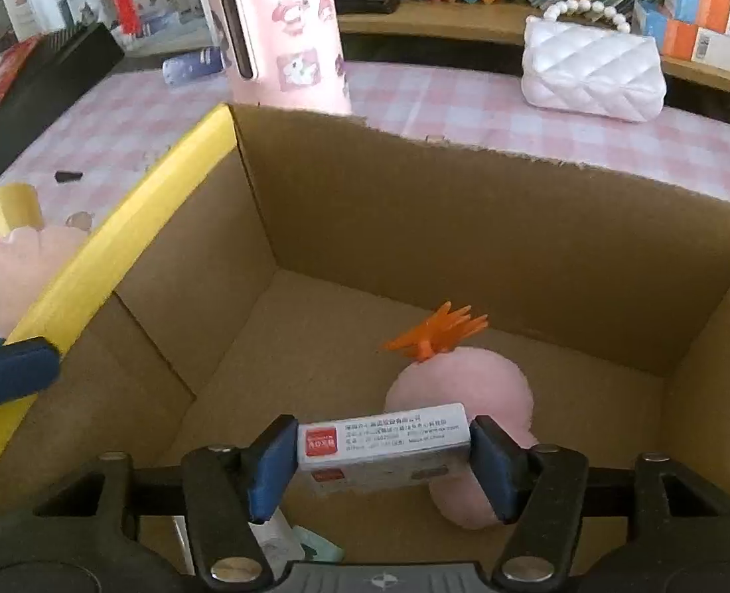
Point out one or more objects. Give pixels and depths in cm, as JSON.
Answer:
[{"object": "cardboard box", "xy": [465, 212], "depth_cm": 20.1}, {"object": "small box", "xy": [385, 444], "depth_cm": 12.6}, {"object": "pink plush toy", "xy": [465, 385], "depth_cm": 18.3}]

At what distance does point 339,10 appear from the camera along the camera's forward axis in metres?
0.472

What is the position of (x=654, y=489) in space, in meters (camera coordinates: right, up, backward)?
(0.051, -0.034, -0.072)

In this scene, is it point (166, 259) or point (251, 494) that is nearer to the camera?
point (251, 494)

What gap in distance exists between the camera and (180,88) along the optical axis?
0.492 m

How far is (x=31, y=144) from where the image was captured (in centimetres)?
48.8

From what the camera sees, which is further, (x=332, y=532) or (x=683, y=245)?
(x=332, y=532)

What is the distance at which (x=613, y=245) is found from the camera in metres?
0.178

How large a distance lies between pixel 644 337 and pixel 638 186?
87 millimetres

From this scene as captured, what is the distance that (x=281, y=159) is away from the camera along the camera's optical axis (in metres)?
0.222

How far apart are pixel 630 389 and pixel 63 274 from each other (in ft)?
0.853

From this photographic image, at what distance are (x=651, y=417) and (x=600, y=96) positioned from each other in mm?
268

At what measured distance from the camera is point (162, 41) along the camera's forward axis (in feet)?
1.969

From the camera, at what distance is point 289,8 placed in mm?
266

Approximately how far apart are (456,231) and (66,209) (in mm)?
355

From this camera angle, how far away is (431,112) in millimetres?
397

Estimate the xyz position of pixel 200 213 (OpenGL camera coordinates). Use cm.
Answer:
(-7.5, 3.8, -21.7)

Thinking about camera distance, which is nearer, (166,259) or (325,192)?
(166,259)
